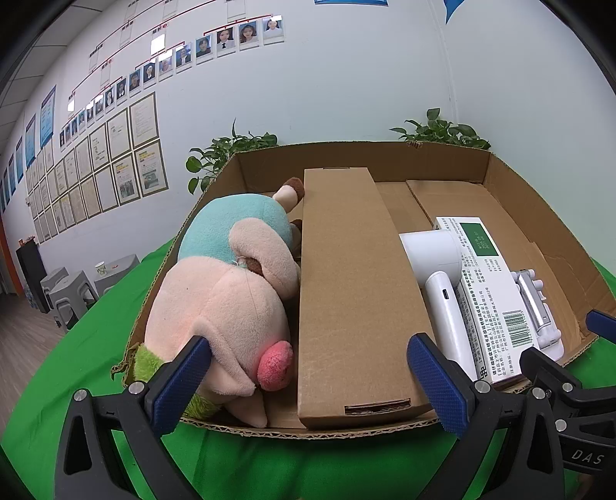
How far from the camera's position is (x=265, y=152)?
0.34 metres

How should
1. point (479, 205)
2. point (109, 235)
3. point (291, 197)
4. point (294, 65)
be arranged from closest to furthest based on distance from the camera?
point (291, 197)
point (479, 205)
point (294, 65)
point (109, 235)

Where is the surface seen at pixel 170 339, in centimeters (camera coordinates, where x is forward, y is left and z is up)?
(10.7, 7.3, -3.9)

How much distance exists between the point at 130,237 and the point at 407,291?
1807 millimetres

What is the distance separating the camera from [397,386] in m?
0.10

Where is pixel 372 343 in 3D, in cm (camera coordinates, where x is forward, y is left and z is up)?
(12.0, -3.5, -4.2)

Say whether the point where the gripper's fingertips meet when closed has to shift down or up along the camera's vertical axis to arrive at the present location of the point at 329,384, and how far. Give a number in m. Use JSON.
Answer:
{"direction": "down", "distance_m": 0.024}

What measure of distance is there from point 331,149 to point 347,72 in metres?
0.93

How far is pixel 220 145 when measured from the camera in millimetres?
906

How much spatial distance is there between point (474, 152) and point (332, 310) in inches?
15.40

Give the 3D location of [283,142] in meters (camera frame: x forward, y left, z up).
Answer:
(1.048, 0.120, 0.611)

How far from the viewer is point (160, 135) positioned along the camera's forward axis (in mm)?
1029

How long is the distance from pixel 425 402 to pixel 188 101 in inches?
57.72

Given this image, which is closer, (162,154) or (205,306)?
(205,306)

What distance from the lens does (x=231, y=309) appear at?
0.394 feet

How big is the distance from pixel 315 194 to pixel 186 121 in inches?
48.95

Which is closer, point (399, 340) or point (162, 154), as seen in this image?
point (399, 340)

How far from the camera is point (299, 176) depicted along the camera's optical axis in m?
0.36

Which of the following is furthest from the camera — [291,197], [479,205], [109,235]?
[109,235]

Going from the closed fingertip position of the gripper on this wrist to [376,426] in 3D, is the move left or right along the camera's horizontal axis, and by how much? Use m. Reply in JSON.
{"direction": "right", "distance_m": 0.038}

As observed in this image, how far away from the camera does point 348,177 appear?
254mm

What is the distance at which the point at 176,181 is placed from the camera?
1163 mm

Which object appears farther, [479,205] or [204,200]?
[479,205]

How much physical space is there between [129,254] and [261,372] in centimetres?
182.2

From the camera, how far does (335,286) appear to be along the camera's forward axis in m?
0.15

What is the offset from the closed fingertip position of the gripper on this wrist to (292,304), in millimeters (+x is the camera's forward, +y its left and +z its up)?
(34, 10, 8)

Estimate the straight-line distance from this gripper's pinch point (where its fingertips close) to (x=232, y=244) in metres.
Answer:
0.07
